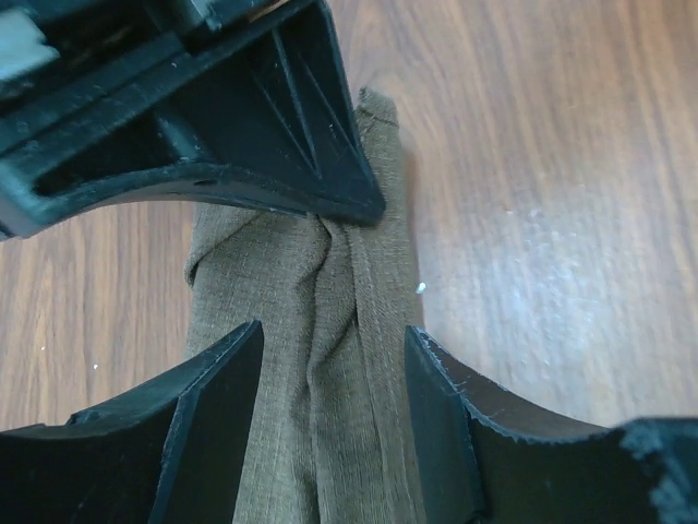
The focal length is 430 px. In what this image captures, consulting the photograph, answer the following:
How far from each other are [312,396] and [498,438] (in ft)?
0.44

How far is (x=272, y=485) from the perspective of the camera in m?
0.18

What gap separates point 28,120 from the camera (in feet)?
0.23

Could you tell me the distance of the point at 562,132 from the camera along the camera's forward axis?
7.57 inches

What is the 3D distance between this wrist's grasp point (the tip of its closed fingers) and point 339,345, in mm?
42

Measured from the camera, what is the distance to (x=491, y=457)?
60mm

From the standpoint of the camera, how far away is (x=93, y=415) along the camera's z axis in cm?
7.4

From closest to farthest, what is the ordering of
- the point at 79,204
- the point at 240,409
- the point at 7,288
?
the point at 79,204, the point at 240,409, the point at 7,288

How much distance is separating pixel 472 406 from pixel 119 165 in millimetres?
89

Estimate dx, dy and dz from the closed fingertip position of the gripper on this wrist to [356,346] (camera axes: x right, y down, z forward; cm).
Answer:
(0.8, 1.1, 4.0)

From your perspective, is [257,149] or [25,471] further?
[257,149]

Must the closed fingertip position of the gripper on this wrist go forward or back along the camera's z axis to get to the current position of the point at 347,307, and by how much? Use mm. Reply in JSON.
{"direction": "forward", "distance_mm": 41}

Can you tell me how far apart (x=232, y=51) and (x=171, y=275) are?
0.15 meters

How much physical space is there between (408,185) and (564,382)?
0.360 ft

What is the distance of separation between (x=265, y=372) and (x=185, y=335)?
5.3cm

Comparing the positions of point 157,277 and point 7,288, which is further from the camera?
point 7,288

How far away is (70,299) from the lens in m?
0.24

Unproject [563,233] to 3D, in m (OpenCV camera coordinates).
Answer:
(0.090, -0.014, 0.183)

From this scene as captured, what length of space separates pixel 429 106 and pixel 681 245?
0.13 meters

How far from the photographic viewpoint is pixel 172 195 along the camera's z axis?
124 mm

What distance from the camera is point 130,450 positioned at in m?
0.06

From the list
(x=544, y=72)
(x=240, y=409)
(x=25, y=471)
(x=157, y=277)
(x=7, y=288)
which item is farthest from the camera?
(x=7, y=288)

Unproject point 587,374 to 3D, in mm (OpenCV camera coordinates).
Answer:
(94, 44, 170)

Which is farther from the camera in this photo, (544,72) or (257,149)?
(544,72)

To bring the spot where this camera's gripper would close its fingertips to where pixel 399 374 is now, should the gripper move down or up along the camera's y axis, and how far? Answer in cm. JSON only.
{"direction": "down", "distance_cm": 2.2}

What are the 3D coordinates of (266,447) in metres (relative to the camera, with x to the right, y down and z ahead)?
(-0.040, 0.081, 0.188)

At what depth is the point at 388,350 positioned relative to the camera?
0.18 meters
